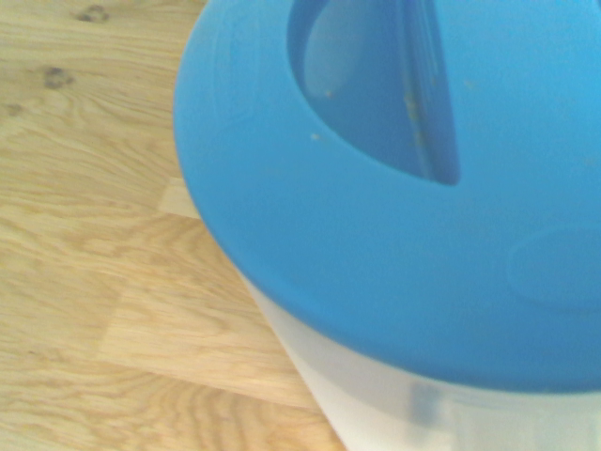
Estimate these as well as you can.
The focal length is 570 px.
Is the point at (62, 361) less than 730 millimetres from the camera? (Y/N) Y
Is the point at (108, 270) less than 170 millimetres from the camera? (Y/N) N
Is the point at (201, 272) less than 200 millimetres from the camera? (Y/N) N
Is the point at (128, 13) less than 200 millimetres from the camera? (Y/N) N
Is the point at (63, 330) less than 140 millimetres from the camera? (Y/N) N
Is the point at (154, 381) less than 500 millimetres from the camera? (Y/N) Y
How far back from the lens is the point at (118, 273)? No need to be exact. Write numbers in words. three hundred sixty-one millimetres
